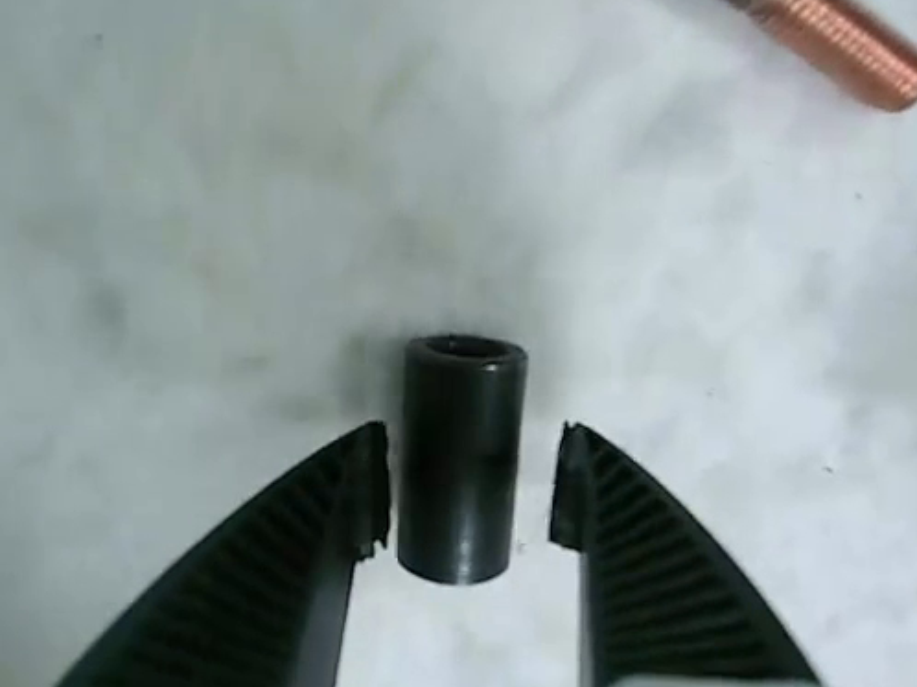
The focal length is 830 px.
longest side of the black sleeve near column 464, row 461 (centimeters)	4
